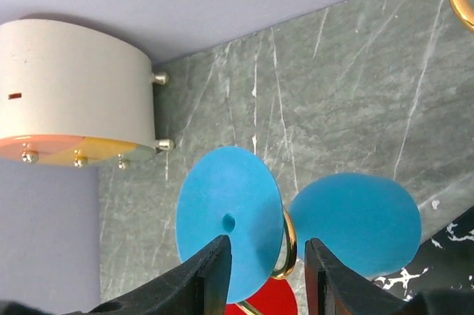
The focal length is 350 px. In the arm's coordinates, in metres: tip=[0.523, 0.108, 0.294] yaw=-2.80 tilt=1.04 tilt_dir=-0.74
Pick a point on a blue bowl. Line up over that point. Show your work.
Blue bowl: at (357, 224)
Going straight down, the gripper lands at: (273, 238)
Error right in the picture: about 0.000 m
Error up in the picture: about 0.001 m
Picture right, in the arm's axes = (cos(yaw), sin(yaw)) = (cos(-2.80), sin(-2.80)) = (-0.942, -0.335)
Picture up, in the arm's axes = (-sin(yaw), cos(yaw)) = (0.335, -0.942)
Move = error right * picture right + error up * picture up = 0.000 * (-0.942, -0.335) + 0.001 * (0.335, -0.942) = (0.000, -0.001) m
Goal = tip + move = (0.523, 0.108) + (0.000, -0.001) = (0.523, 0.107) m
Distance to move = sqrt(0.000^2 + (-0.001)^2) = 0.001 m
Lined up already (within 0.02 m)? 0.001 < 0.02, so yes
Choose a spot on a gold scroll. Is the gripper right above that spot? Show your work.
Gold scroll: at (290, 247)
Going straight down, the gripper lands at: (273, 238)
Error right in the picture: about 0.002 m
Error up in the picture: about -0.005 m
Picture right, in the arm's axes = (cos(yaw), sin(yaw)) = (cos(-2.80), sin(-2.80)) = (-0.942, -0.335)
Picture up, in the arm's axes = (-sin(yaw), cos(yaw)) = (0.335, -0.942)
Move = error right * picture right + error up * picture up = 0.002 * (-0.942, -0.335) + (-0.005) * (0.335, -0.942) = (-0.004, 0.004) m
Goal = tip + move = (0.523, 0.108) + (-0.004, 0.004) = (0.519, 0.112) m
Distance to move = sqrt((-0.004)^2 + 0.004^2) = 0.006 m
Lined up (within 0.02 m)? 0.006 < 0.02, so yes
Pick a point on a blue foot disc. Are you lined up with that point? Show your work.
Blue foot disc: at (229, 221)
Going straight down, the gripper lands at: (273, 238)
Error right in the picture: about -0.032 m
Error up in the picture: about 0.005 m
Picture right, in the arm's axes = (cos(yaw), sin(yaw)) = (cos(-2.80), sin(-2.80)) = (-0.942, -0.335)
Picture up, in the arm's axes = (-sin(yaw), cos(yaw)) = (0.335, -0.942)
Move = error right * picture right + error up * picture up = -0.032 * (-0.942, -0.335) + 0.005 * (0.335, -0.942) = (0.032, 0.006) m
Goal = tip + move = (0.523, 0.108) + (0.032, 0.006) = (0.555, 0.114) m
Distance to move = sqrt(0.032^2 + 0.006^2) = 0.033 m
Lined up (within 0.02 m)? 0.033 >= 0.02, so no
